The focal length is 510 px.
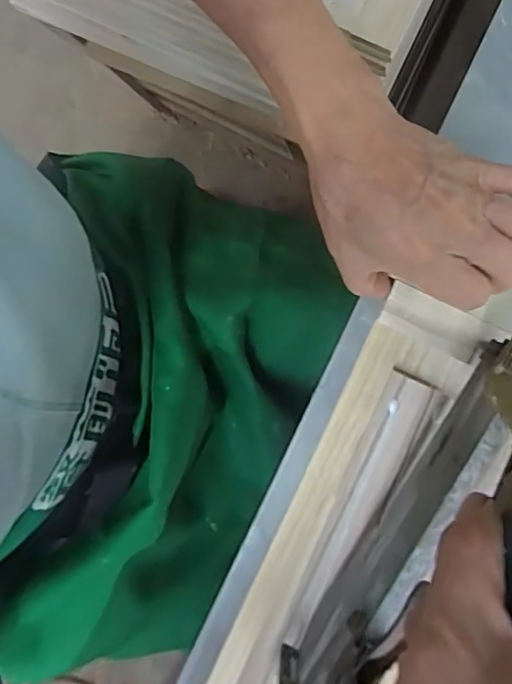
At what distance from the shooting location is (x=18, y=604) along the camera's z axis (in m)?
0.398

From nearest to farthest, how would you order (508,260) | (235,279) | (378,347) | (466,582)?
(466,582)
(508,260)
(378,347)
(235,279)

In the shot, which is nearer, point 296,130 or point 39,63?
point 296,130

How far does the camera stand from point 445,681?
0.155 metres

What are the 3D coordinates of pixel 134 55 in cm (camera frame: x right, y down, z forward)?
(-14.2, -33.2, 56.2)

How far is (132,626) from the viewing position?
0.445 metres

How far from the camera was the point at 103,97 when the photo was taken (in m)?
1.004

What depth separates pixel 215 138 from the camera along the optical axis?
3.177ft

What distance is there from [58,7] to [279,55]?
43.0cm

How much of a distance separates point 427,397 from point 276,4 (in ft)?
0.754

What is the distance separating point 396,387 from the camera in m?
0.305

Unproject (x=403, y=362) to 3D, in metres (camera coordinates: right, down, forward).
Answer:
(0.090, 0.010, 0.310)

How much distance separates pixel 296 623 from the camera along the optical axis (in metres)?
0.327

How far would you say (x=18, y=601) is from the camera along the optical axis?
0.398 m

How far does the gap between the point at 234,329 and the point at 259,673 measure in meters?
0.192

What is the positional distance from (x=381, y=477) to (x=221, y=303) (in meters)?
0.164

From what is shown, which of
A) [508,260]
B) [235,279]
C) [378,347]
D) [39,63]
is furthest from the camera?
[39,63]

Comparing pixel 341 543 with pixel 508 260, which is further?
pixel 341 543

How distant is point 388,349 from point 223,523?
0.213 meters

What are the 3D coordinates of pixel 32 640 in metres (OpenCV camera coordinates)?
(-0.127, 0.168, 0.415)

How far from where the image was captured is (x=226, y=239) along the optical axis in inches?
16.36
